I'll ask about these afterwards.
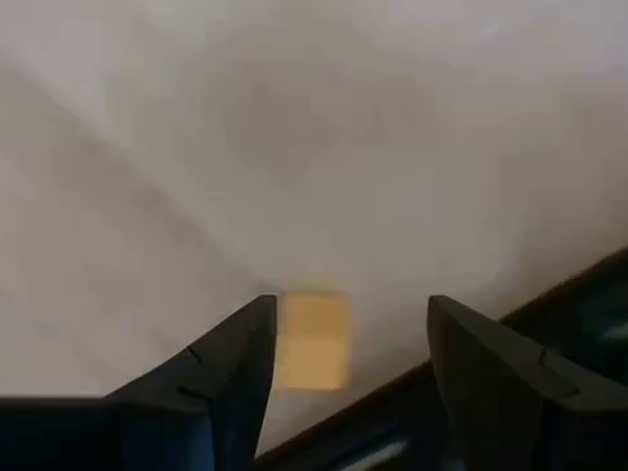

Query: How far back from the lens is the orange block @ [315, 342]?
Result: Around 0.174 metres.
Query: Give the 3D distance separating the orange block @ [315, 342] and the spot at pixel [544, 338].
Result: Roughly 0.104 metres in a straight line.
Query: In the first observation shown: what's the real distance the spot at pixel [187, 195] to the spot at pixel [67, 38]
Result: Around 0.067 metres, point to point.
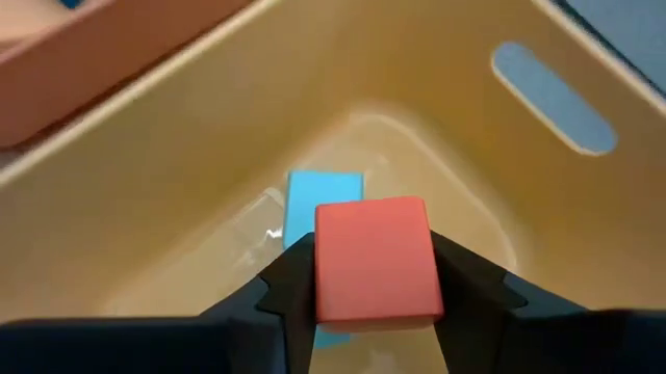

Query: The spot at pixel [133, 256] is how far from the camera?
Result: 0.136 metres, roughly.
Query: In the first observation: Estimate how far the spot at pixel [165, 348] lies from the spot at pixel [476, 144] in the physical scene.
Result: 0.173 metres or so.
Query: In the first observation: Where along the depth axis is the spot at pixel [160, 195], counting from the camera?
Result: The depth is 0.172 metres.
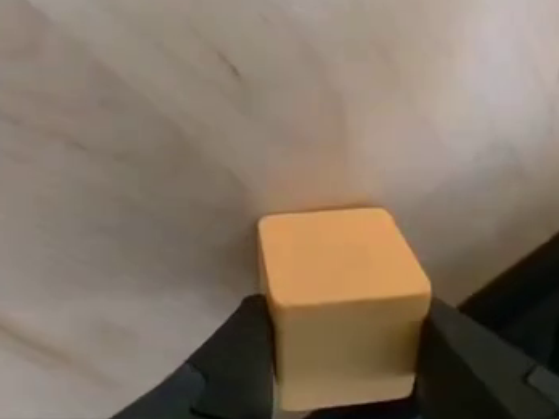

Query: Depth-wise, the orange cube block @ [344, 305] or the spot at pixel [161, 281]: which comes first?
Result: That would be the orange cube block @ [344, 305].
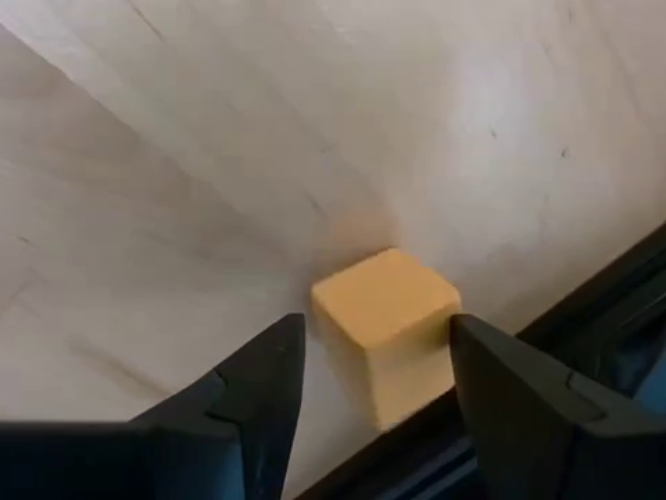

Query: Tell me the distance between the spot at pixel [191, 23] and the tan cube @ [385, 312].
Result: My estimate is 0.076 metres.
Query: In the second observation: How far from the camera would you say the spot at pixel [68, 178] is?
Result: I'd say 0.087 metres.
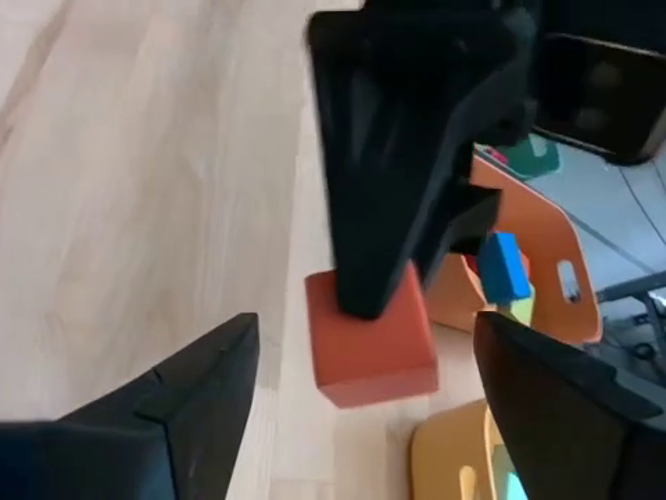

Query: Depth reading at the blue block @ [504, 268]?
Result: Close to 0.403 metres.
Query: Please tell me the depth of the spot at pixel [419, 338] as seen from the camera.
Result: Roughly 0.105 metres from the viewpoint.
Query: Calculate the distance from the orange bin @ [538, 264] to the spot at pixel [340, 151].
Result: Just about 0.440 metres.
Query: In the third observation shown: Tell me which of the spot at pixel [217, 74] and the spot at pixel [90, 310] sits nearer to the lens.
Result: Pretty sure it's the spot at pixel [217, 74].
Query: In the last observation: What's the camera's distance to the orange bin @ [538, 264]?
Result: It's roughly 0.494 metres from the lens.
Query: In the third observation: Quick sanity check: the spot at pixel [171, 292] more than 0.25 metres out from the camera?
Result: No.
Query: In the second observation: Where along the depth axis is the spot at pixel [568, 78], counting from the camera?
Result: Close to 0.098 metres.
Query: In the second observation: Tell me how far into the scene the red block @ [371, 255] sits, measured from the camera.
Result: Approximately 0.086 metres.
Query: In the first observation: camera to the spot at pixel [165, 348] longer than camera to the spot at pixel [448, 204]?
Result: Yes.
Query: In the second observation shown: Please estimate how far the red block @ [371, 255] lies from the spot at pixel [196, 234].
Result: About 0.095 metres.
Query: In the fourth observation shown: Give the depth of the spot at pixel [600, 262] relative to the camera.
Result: Somewhere near 0.144 metres.
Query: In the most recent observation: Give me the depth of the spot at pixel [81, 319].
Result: It's about 0.231 metres away.
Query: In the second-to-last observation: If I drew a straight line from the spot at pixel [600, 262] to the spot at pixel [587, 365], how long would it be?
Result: It comes to 0.033 metres.
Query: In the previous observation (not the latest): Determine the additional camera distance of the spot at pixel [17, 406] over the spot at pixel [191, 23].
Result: The spot at pixel [17, 406] is 0.045 metres farther back.
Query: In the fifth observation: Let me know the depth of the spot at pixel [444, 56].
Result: It's about 0.116 metres away.
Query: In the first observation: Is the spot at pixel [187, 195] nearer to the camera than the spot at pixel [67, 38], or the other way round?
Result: The spot at pixel [67, 38] is nearer.
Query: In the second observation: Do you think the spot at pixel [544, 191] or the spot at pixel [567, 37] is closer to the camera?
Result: The spot at pixel [567, 37], I think.
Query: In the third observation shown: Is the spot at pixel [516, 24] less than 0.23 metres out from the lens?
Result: Yes.
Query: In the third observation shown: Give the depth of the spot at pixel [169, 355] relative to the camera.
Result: I'd say 0.130 metres.
